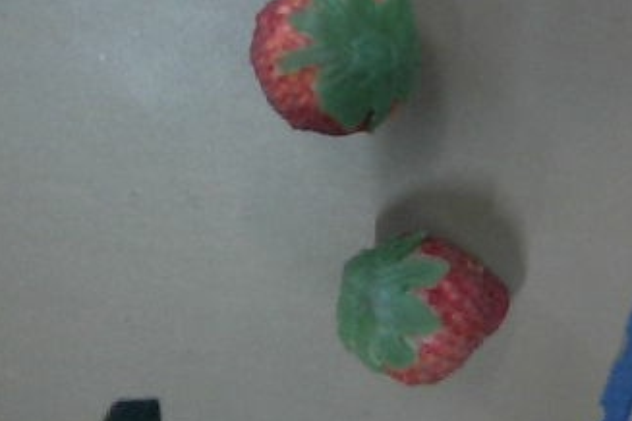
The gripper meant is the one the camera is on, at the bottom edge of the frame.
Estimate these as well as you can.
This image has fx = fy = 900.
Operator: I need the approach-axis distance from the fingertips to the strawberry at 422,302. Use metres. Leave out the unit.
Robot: 0.020
